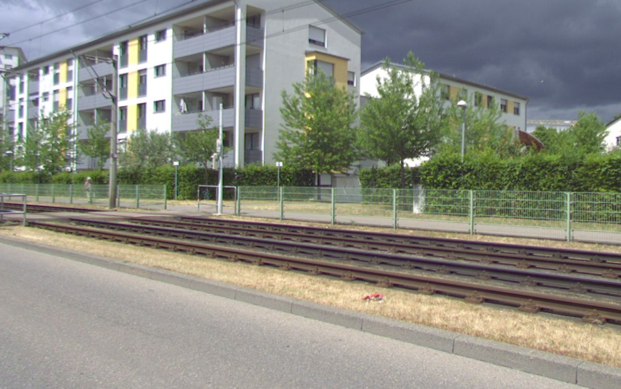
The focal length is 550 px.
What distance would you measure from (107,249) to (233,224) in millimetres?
6960

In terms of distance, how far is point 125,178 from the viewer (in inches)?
1554

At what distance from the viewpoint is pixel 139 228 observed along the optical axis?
662 inches

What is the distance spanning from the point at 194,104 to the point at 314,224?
29.5 meters

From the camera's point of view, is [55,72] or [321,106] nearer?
[321,106]

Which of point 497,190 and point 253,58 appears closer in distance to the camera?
point 497,190

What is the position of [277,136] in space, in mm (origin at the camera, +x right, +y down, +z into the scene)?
(-2290, -4038, 39386)

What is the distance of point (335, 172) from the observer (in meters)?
42.1

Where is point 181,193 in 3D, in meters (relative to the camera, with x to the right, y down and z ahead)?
(-7.77, -0.10, 34.68)

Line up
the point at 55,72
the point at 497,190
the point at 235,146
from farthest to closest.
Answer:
the point at 55,72
the point at 235,146
the point at 497,190

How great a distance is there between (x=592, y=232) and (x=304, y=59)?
30.5 metres

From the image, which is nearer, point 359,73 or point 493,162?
point 493,162

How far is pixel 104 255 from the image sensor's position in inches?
404

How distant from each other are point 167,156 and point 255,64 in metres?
8.93

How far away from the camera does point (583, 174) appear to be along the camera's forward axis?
54.0ft

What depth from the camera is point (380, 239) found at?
14242 millimetres

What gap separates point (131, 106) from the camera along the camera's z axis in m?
47.7

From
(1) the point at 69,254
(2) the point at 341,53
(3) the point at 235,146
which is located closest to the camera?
(1) the point at 69,254

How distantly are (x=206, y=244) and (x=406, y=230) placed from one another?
5268 mm

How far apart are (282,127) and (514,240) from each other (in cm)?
2579

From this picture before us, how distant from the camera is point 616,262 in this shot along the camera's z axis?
9774mm

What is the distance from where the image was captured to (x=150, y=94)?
4544 centimetres

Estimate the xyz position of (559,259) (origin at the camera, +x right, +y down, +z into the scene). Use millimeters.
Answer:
(4871, 1235, 10390)
